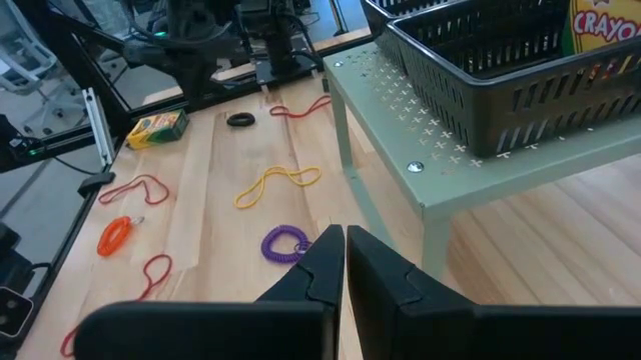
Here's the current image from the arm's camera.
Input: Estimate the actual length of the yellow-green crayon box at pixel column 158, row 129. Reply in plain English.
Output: Probably 11.1cm.
